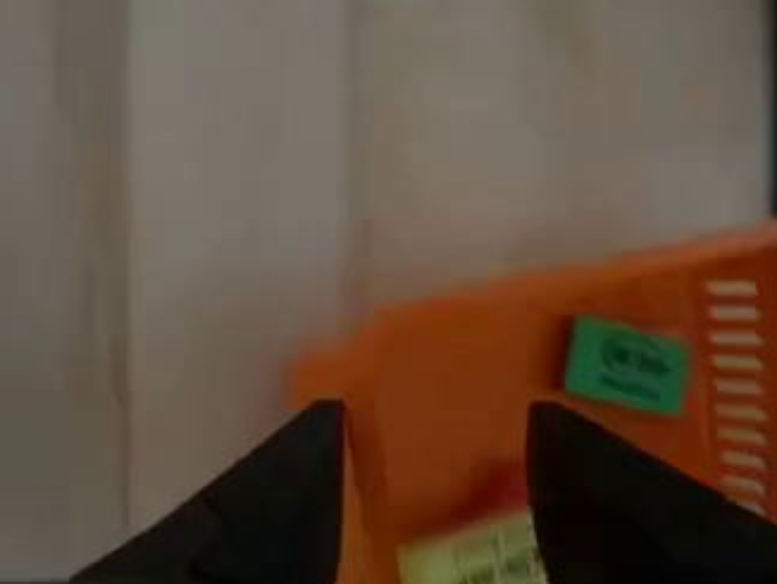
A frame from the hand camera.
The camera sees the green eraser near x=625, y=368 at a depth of 205mm.
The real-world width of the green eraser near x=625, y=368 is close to 20mm.
